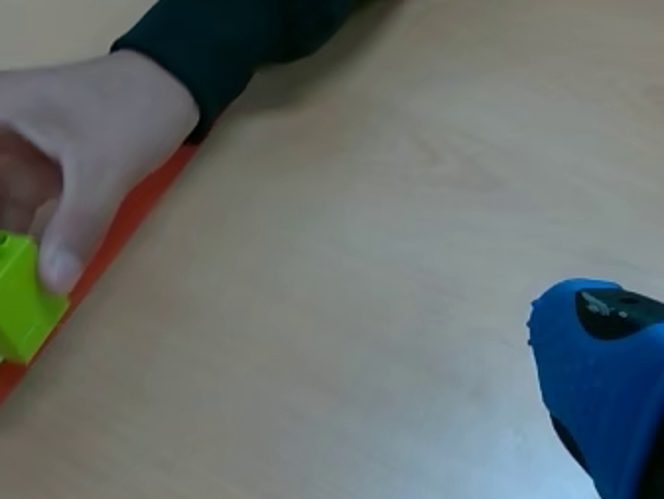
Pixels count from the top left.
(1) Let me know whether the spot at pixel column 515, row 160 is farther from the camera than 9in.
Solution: Yep
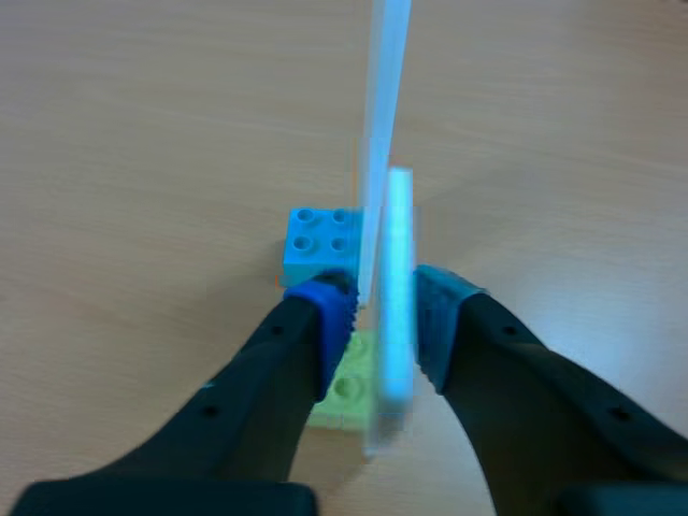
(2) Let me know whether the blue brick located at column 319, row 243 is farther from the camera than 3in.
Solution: Yep
